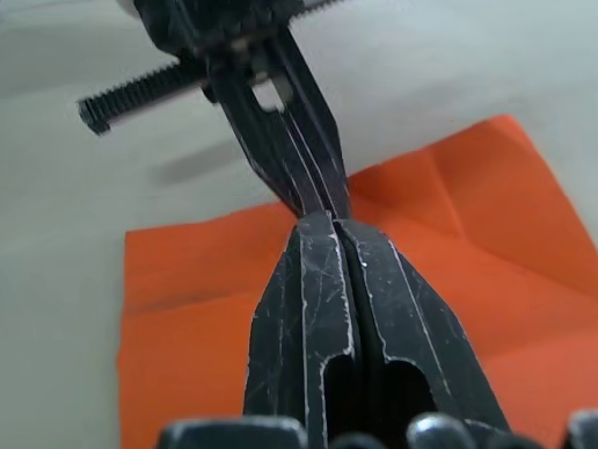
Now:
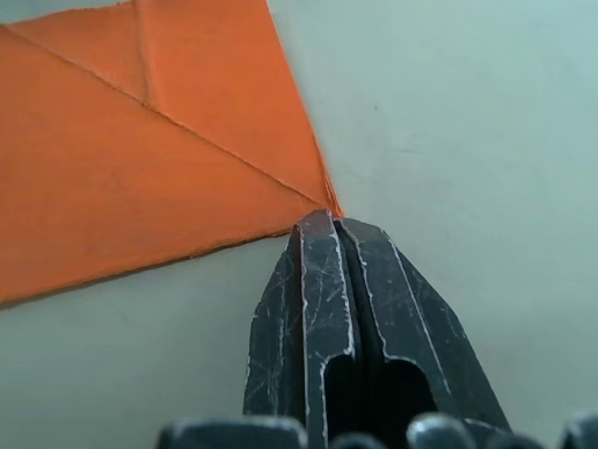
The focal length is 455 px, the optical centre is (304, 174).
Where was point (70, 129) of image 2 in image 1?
hidden
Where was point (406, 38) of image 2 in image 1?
out of view
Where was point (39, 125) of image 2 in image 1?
hidden
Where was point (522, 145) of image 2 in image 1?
out of view
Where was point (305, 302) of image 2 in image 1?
on the gripper
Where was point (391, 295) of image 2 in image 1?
on the gripper
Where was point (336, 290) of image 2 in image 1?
on the gripper
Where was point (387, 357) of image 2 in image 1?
on the gripper
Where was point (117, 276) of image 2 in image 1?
hidden
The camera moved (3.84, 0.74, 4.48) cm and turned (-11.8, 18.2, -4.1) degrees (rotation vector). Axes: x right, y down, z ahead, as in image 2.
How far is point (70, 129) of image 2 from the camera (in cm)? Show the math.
Same point in image 1: hidden, so can't triangulate
Depth ≈ 11.7 cm
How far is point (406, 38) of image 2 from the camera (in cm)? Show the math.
Same point in image 1: out of view, so can't triangulate
Depth ≈ 16.4 cm
